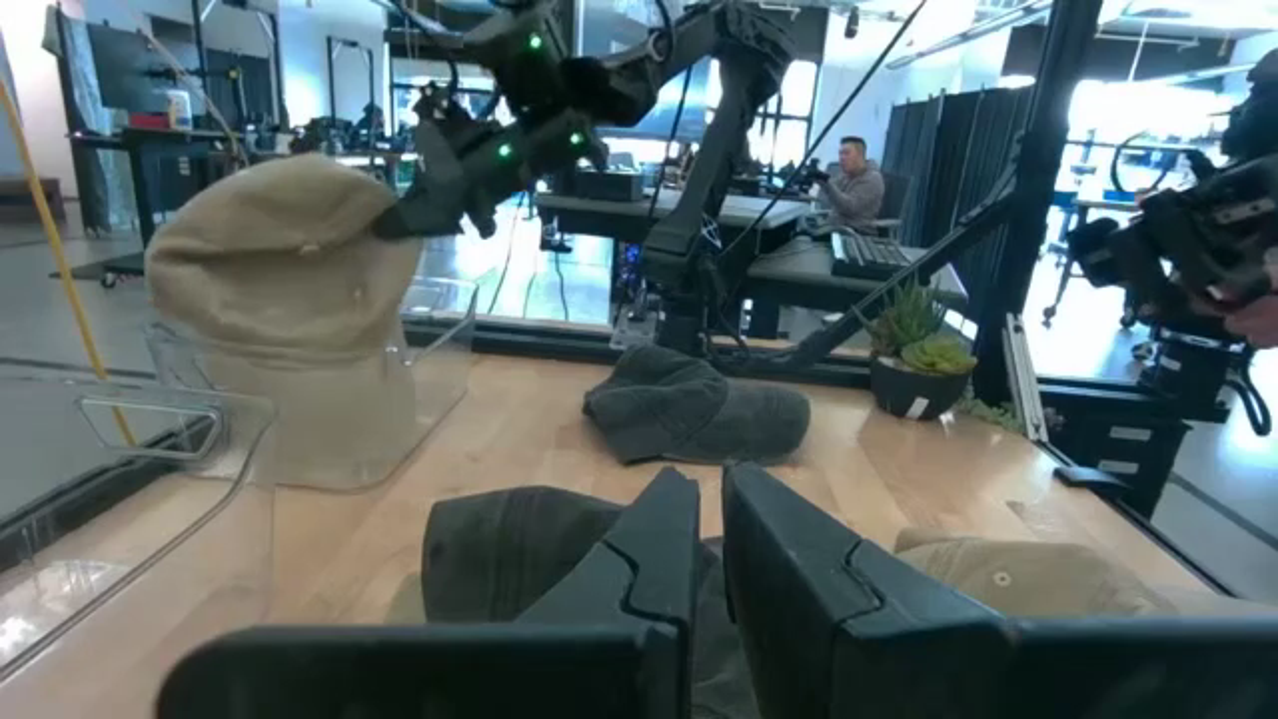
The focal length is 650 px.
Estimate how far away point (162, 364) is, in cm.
45.6
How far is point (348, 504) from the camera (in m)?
0.433
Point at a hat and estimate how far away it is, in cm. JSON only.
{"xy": [675, 412], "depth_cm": 54.3}
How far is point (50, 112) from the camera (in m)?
3.694
